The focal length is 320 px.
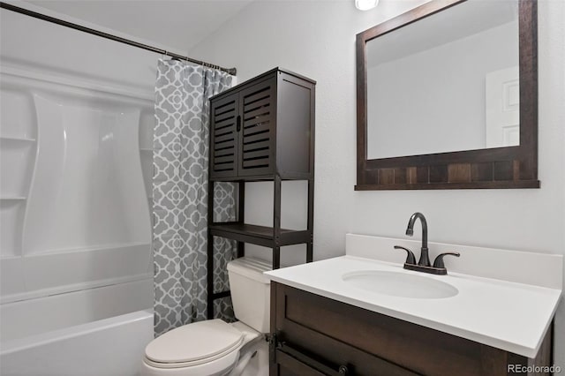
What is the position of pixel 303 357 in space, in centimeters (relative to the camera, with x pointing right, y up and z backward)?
(7, -57, -107)

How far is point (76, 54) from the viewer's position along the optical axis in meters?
2.54

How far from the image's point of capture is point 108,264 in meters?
2.63

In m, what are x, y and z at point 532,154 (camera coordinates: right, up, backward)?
(0.83, 0.11, -1.05)

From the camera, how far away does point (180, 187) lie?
201 centimetres

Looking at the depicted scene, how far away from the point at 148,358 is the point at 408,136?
1.50 m

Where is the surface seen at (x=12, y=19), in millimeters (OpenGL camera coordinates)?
(-1939, 1209, -2283)

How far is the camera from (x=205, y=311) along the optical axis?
207 centimetres

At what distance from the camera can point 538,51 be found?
3.46 ft

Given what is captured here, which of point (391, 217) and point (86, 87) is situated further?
point (86, 87)

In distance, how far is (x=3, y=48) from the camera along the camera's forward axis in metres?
2.25

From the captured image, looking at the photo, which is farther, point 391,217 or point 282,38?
point 282,38

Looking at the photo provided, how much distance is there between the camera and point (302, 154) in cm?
170

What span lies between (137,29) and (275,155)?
2003 mm

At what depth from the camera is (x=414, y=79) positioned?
4.54 ft

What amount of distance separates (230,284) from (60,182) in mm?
1696

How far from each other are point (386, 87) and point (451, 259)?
794mm

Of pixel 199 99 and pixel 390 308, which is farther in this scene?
pixel 199 99

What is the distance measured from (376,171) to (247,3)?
163 centimetres

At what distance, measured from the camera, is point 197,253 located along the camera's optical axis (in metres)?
2.06

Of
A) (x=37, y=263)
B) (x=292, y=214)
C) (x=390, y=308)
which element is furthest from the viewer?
(x=37, y=263)

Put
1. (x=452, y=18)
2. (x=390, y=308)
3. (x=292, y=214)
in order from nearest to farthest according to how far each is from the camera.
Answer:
(x=390, y=308)
(x=452, y=18)
(x=292, y=214)

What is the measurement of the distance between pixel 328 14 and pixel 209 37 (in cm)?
140
